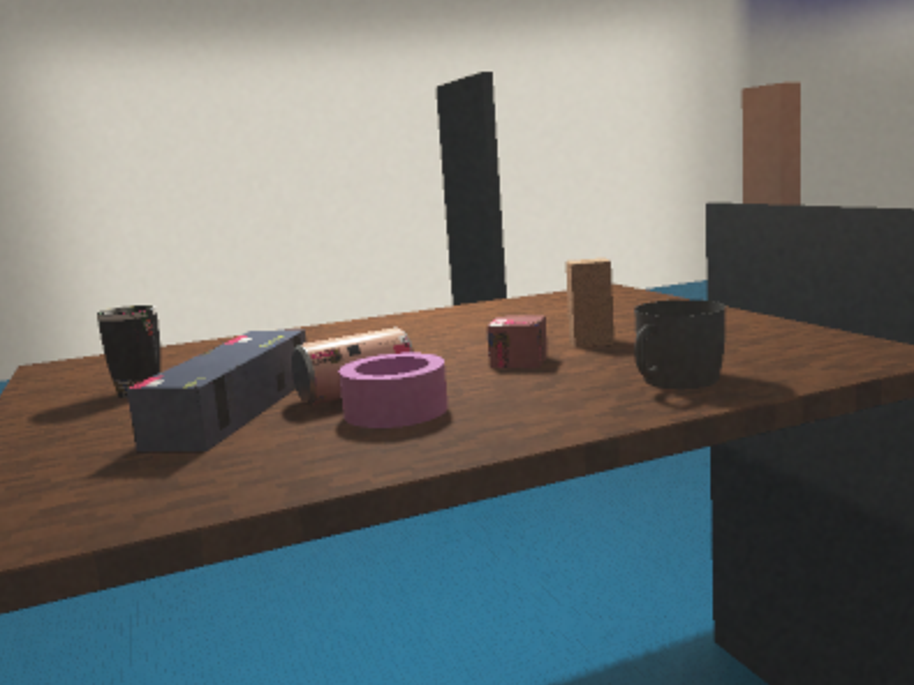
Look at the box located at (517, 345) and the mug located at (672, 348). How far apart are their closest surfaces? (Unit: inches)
5 inches.
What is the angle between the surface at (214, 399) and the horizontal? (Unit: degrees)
90°.
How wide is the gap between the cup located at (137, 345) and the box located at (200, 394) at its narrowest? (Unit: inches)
4 inches.
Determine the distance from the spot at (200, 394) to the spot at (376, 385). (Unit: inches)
6 inches.
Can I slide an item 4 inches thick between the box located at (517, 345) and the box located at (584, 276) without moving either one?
No.
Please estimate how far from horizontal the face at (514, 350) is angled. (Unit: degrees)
90°.
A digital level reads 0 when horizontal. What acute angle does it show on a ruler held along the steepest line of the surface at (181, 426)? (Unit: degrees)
90°.
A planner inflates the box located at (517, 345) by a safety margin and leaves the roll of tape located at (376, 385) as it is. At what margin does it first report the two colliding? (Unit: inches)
5 inches.
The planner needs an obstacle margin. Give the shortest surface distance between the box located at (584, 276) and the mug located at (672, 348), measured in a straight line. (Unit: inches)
5 inches.
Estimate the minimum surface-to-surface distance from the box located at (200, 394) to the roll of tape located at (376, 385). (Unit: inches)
4 inches.
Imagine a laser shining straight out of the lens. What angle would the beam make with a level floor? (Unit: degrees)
12°.
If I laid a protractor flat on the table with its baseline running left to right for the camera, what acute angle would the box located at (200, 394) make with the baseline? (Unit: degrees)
78°.
